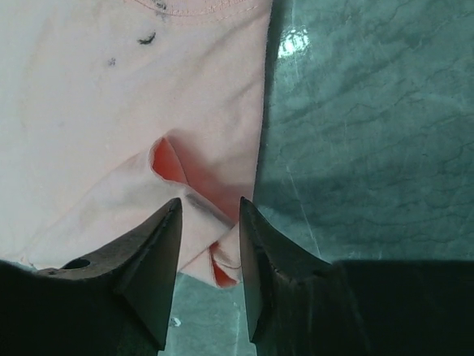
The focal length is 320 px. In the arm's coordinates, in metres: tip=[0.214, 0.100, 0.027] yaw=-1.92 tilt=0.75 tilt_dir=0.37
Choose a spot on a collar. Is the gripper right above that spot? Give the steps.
Collar: at (197, 7)
Going straight down, the gripper lands at: (227, 194)
Gap right in the image ~ -0.016 m
Gap up in the image ~ 0.088 m
Image right, in the arm's axes = (cos(yaw), sin(yaw)) = (cos(-1.92), sin(-1.92)) = (-0.342, -0.940)
Image up, in the arm's axes = (-sin(yaw), cos(yaw)) = (0.940, -0.342)
Move = gap right * image right + gap up * image up = -0.016 * (-0.342, -0.940) + 0.088 * (0.940, -0.342) = (0.088, -0.015) m
New position = tip + move = (0.214, 0.100) + (0.088, -0.015) = (0.302, 0.085) m
Length of the move = sqrt(0.088**2 + (-0.015)**2) = 0.089 m
Lined up (within 0.02 m)? 0.089 >= 0.02, so no
